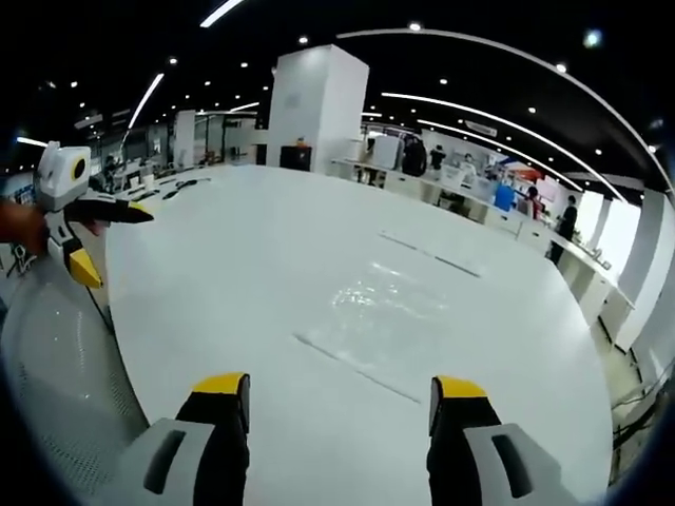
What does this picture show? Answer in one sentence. A wide-angle view past two yellow-tipped gripper fingers shows a white table with clear plastic on it, in a large office-like room with a black ceiling and people in the background.
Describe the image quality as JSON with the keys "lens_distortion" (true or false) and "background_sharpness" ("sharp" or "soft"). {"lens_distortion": true, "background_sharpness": "soft"}
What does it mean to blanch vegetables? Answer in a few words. Boil briefly, then cool in ice water.
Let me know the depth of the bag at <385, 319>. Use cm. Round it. 30 cm.
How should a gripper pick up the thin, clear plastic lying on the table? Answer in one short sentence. Pinch it gently at an edge and lift slowly, as it looks thin and flexible.
